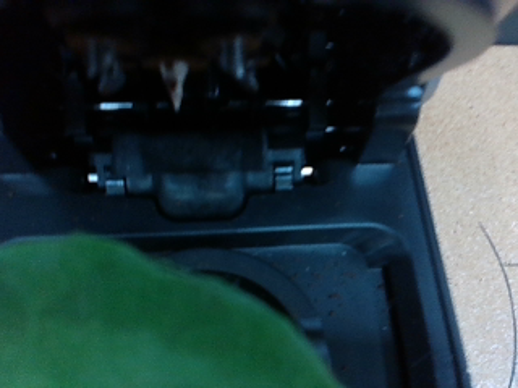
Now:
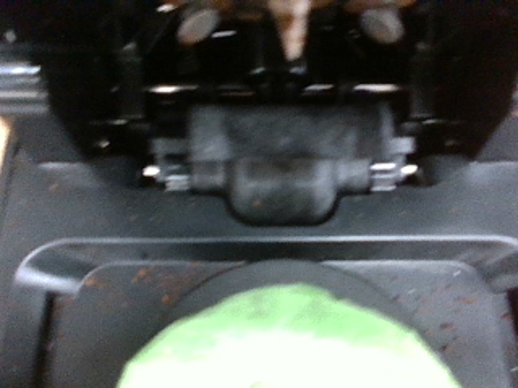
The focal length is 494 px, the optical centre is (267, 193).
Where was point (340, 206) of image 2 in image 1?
[249, 203]
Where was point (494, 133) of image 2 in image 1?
[367, 143]
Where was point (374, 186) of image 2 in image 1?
[277, 186]
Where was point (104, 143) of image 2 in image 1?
[53, 154]
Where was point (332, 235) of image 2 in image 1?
[242, 227]
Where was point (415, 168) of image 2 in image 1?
[311, 170]
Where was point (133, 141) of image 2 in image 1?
[78, 151]
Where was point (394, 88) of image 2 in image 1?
[297, 103]
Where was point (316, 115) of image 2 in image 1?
[212, 139]
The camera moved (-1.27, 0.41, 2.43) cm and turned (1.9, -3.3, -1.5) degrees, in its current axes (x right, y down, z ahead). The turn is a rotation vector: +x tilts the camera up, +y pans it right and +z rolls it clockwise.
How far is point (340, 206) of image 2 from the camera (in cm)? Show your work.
Match in image 1: (249, 203)
Lens distortion: small
Without the rotation = (249, 203) rotated by (-1.9, 3.3, 1.5) degrees = (277, 219)
Disparity in x = 277 − 340 = -63 px
Pixels from centre = 277 − 267 = 10 px
Depth = (focal length × move right − pixels from centre × move ahead) ÷ disparity = (494 × (-1.27) − 10 × 2.43) ÷ (-63) = (-627.38 − 24.3) ÷ (-63) = -651.68 ÷ (-63) = 10.3 cm
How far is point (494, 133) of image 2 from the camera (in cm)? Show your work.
Match in image 1: (367, 143)
Lens distortion: small
Without the rotation = (367, 143) rotated by (-1.9, 3.3, 1.5) degrees = (398, 162)
Disparity in x = 398 − 494 = -96 px
Pixels from centre = 398 − 267 = 131 px
Depth = (focal length × move right − pixels from centre × move ahead) ÷ disparity = (494 × (-1.27) − 131 × 2.43) ÷ (-96) = (-627.38 − 318.33) ÷ (-96) = -945.71 ÷ (-96) = 9.9 cm
